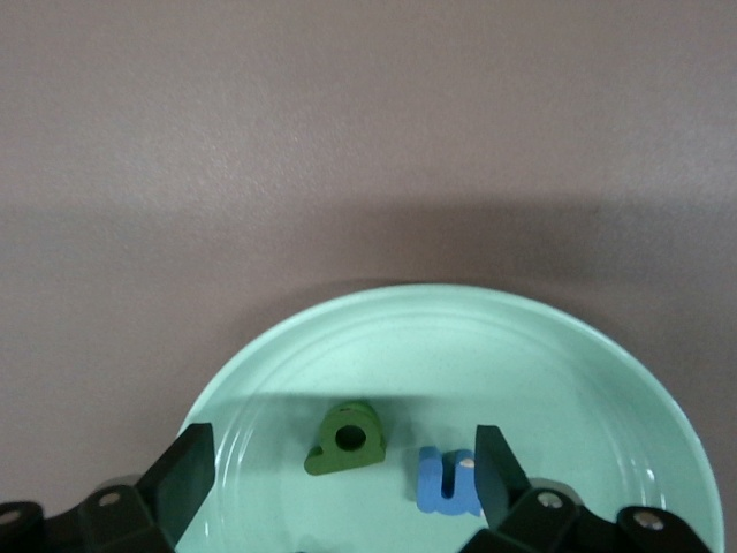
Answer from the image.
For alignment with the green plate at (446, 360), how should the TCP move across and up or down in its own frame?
The gripper should go 0.04 meters right and 0.03 meters up.

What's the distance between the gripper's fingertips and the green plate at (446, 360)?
0.05 meters, roughly.

